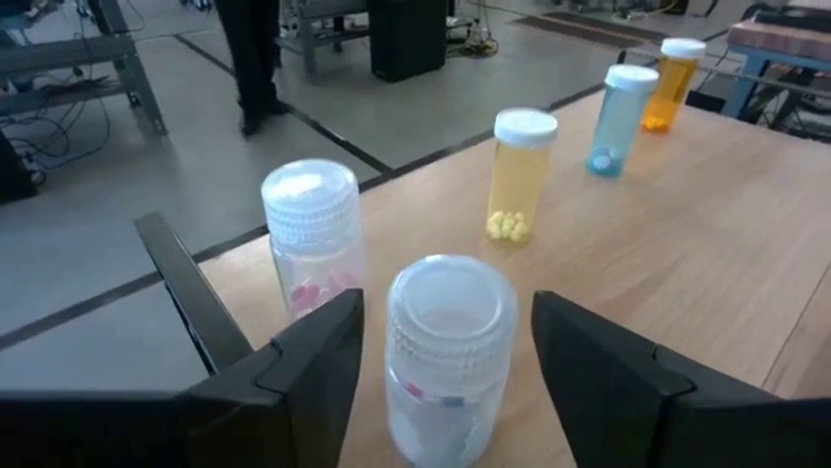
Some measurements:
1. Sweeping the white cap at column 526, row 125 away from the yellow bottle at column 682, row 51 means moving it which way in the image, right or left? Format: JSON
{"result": "left"}
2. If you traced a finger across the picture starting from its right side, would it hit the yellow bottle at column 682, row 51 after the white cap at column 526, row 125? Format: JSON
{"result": "no"}
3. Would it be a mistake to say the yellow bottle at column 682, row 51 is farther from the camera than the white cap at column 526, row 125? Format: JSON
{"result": "no"}
